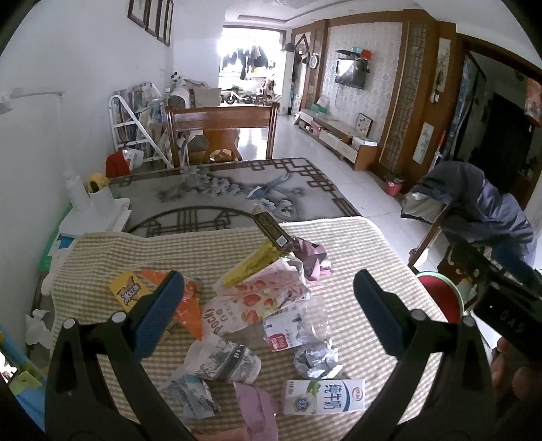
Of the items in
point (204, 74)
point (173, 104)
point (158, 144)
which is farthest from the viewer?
point (204, 74)

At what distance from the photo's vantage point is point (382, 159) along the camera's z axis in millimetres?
2414

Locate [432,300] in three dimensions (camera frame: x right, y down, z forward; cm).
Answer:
(36.3, 19.4, 32.7)

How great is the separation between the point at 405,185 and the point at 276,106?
84.06 inches

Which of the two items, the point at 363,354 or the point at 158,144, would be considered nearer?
the point at 363,354

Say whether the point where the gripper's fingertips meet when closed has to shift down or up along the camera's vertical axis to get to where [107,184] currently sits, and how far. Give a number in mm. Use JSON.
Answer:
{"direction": "up", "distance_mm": 102}

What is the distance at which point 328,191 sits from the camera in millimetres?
630

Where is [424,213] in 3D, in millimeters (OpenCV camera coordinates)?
(643, 2, 692)

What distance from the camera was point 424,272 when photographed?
484mm

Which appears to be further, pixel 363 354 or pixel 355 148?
pixel 355 148

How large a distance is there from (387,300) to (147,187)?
0.662m

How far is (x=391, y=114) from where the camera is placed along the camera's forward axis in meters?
2.076

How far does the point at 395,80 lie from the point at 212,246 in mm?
2740

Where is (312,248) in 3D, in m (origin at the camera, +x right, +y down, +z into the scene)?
(0.066, 0.054, 0.317)

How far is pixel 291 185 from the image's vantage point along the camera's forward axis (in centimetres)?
63.5

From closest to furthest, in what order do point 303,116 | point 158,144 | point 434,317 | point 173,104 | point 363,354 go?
point 363,354 → point 434,317 → point 158,144 → point 173,104 → point 303,116

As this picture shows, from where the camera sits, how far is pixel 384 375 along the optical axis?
0.219m

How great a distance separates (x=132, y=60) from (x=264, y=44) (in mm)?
4557

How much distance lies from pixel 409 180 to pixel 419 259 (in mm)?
1791

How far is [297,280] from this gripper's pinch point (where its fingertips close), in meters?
0.139

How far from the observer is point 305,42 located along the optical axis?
3.401 meters

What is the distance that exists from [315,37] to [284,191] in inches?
169.70

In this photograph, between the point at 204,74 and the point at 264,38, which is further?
the point at 264,38

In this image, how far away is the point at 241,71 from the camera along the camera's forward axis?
172.34 inches

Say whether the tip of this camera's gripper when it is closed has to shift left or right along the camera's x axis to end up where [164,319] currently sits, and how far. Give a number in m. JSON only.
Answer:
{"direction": "left", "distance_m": 0.046}

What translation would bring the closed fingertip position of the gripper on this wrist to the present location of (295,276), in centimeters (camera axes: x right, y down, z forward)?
(3.4, 4.8, 13.2)

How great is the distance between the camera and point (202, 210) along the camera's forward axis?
0.506 m
